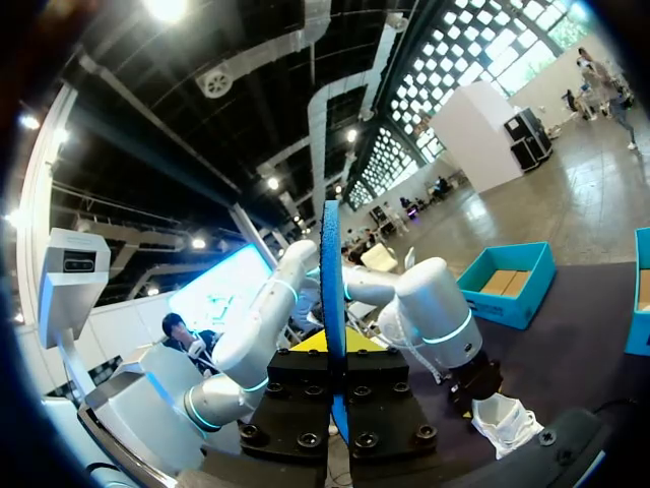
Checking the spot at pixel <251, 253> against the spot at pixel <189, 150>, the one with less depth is the spot at pixel <251, 253>.
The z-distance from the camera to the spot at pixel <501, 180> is 13.9 feet.
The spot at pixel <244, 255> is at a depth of 6.1 feet.
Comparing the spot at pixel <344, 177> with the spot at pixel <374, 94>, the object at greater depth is the spot at pixel <344, 177>.
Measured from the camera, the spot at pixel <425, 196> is 24.5 feet away.
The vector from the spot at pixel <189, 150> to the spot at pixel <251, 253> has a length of 16.6 feet.
